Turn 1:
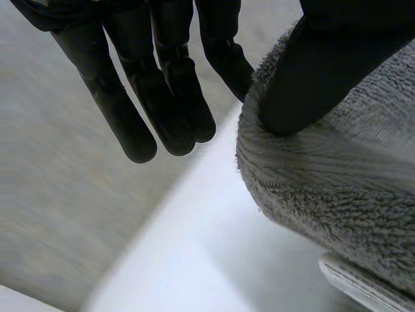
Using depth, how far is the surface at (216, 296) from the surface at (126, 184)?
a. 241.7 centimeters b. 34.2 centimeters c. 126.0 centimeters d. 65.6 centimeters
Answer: b. 34.2 centimeters
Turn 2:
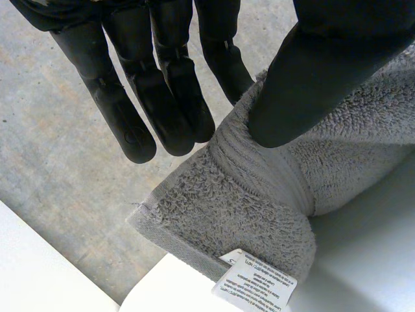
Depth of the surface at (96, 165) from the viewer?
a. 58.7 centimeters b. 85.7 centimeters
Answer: a. 58.7 centimeters
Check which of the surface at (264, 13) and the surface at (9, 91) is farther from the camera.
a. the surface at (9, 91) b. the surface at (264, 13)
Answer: b. the surface at (264, 13)
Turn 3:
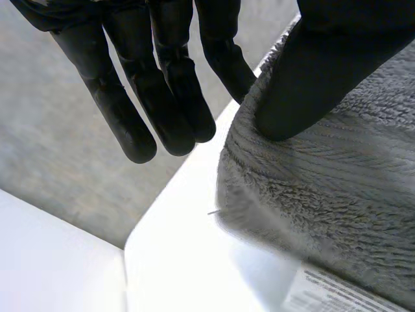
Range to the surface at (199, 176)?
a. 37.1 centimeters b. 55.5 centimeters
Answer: b. 55.5 centimeters
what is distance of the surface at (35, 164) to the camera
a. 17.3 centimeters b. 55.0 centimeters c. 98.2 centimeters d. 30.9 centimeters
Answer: b. 55.0 centimeters
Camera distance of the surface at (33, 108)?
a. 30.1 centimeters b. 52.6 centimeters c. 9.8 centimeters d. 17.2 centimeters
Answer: b. 52.6 centimeters
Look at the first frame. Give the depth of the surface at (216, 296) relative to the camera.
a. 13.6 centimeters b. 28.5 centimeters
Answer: b. 28.5 centimeters
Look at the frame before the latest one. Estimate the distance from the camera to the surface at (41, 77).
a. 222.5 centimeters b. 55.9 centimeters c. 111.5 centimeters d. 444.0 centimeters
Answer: b. 55.9 centimeters
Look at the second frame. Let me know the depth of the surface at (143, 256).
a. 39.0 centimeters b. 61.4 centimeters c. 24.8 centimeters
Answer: b. 61.4 centimeters
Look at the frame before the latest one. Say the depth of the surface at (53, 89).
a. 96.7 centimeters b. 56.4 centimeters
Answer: b. 56.4 centimeters
